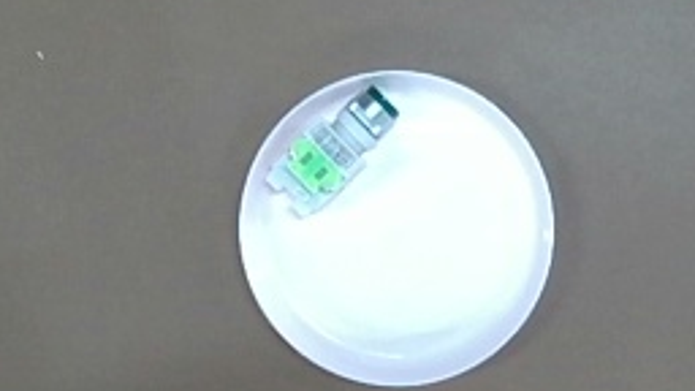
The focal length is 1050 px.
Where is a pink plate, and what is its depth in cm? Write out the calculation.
Position in the image: (427, 286)
Edges: (237, 229), (555, 229)
Span in pixels = 555 - 237 = 318 px
Actual span: about 18.7 cm
Depth = focal length * actual span / span in pixels = 1050 * 18.7 / 318 = 61.7 cm
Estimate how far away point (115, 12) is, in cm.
61.7
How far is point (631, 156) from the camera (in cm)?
62.6
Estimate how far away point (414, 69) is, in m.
0.621
